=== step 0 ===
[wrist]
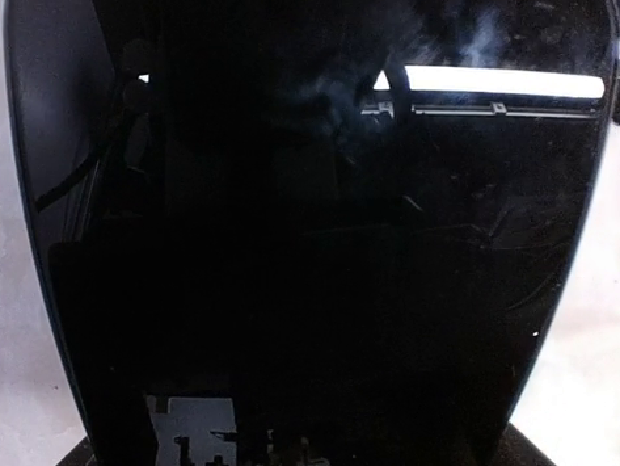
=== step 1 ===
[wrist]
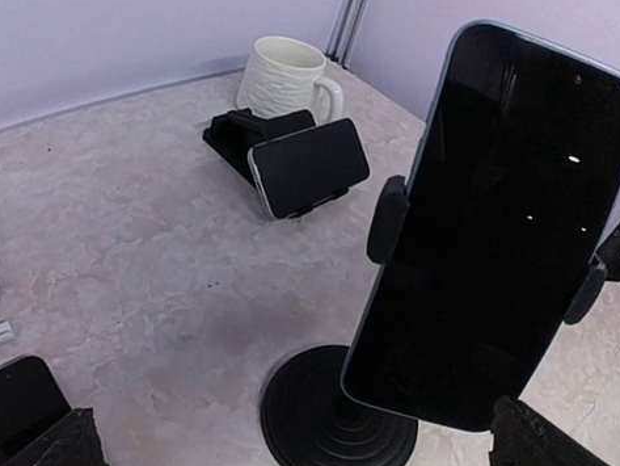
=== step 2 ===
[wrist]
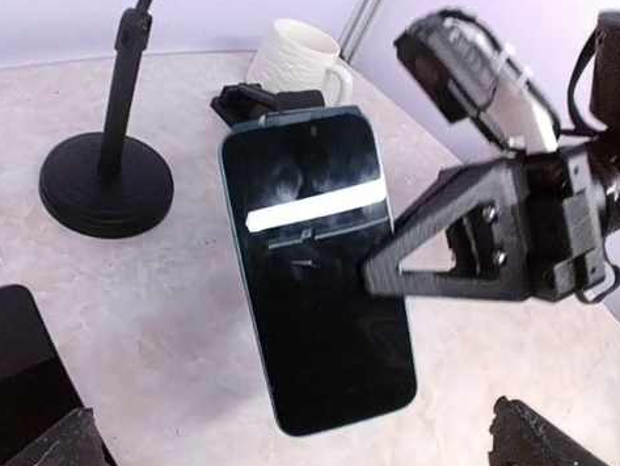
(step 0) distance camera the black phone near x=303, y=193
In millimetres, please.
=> 50 mm.
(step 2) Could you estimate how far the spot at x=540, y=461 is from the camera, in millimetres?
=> 74 mm.
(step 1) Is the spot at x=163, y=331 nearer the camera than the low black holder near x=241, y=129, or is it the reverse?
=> The spot at x=163, y=331.
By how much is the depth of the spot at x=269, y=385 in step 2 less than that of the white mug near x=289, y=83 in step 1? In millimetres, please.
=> 301 mm.
